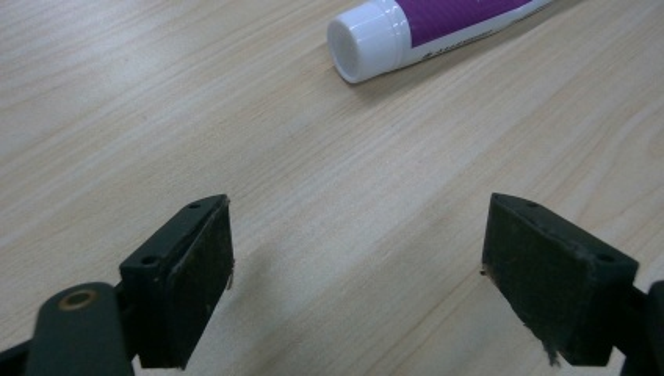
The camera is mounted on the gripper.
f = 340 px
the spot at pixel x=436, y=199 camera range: 5.1 in
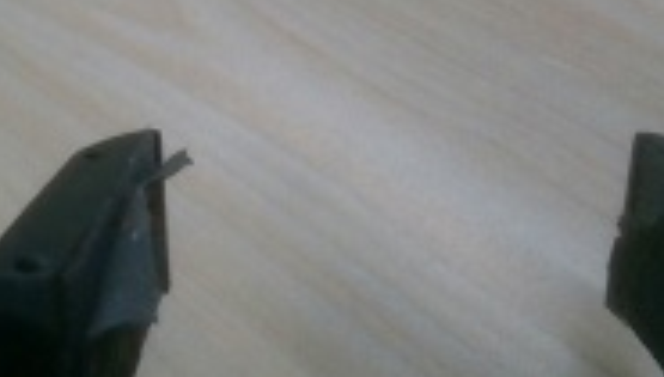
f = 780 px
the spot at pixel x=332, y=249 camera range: 5.2 in
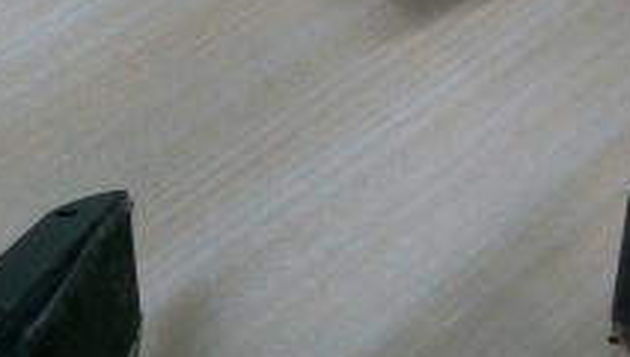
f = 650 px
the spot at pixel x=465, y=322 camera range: 4.5 in
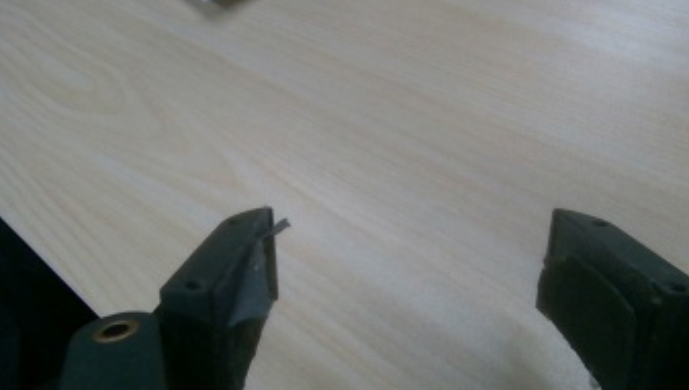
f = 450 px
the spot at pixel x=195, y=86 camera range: 8.0 in
